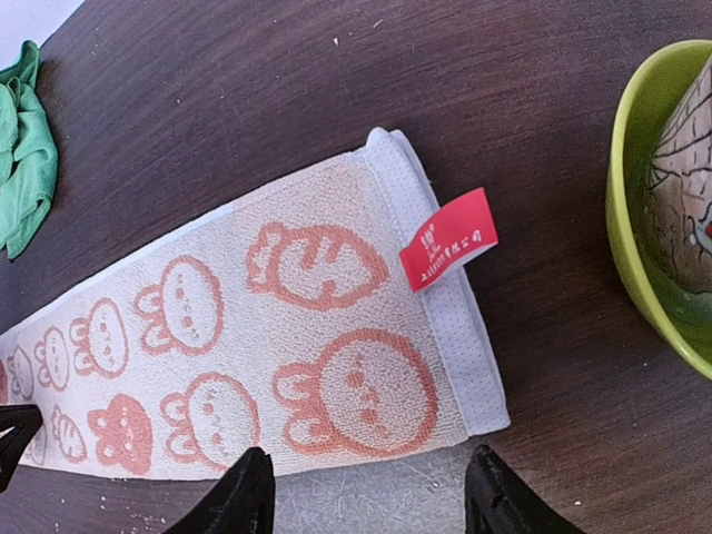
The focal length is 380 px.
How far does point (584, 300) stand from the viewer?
4.98 inches

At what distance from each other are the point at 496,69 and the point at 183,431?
23.5 centimetres

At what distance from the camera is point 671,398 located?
0.109 m

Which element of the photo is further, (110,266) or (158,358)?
(110,266)

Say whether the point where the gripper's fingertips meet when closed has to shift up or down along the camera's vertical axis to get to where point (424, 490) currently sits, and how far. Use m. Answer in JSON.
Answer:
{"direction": "down", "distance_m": 0.038}

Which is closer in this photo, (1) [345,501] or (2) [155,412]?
(1) [345,501]

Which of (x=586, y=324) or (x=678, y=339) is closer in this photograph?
(x=678, y=339)

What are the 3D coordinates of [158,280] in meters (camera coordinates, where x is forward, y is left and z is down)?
(0.185, 0.111, 0.009)

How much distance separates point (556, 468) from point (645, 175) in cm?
11.3

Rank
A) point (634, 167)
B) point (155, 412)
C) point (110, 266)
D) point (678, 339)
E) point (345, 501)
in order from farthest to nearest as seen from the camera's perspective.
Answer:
point (110, 266), point (155, 412), point (345, 501), point (634, 167), point (678, 339)

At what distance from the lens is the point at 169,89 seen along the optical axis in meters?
0.207

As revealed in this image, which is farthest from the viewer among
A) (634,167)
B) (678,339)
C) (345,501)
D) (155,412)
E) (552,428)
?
(155,412)

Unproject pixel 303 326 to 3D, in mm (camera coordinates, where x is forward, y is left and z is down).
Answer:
(157, 25, 26)

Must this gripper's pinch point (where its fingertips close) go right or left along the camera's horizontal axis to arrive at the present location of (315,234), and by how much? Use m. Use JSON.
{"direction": "left", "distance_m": 0.021}

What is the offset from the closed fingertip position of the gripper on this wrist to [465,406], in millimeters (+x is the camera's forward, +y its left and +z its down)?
(39, -37, -1)

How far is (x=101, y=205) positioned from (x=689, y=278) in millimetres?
304

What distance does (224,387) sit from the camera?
0.541 feet

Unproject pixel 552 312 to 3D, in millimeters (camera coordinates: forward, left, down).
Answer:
(130, -72, 18)

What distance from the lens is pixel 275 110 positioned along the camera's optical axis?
0.178m

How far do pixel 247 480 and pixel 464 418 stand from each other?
86mm

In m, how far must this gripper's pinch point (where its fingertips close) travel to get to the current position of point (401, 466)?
0.057

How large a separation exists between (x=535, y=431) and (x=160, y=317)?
0.188m

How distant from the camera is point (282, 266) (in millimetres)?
163

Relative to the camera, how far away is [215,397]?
0.544 ft

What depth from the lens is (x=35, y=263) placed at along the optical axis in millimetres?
242

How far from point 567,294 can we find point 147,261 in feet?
0.686

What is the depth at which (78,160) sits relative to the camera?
9.22 inches
